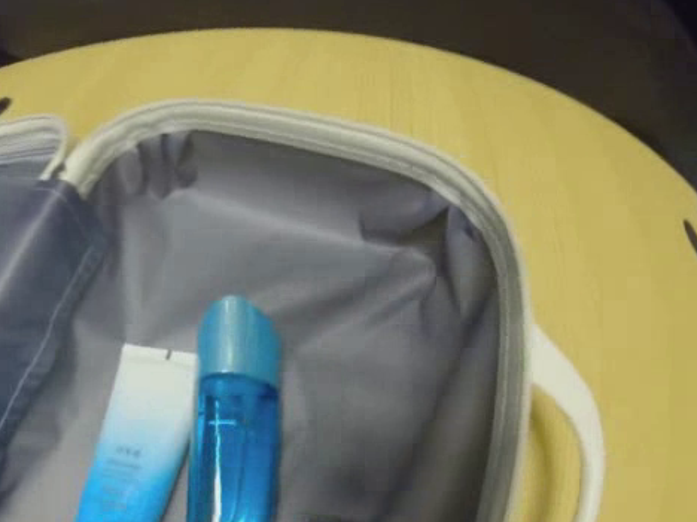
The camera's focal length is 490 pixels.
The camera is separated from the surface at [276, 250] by 10.0 inches.
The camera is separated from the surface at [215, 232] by 10.1 inches.
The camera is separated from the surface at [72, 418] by 7.7 inches.
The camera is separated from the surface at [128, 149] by 9.4 inches.
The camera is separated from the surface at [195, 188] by 10.4 inches.
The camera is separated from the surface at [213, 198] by 10.4 inches.
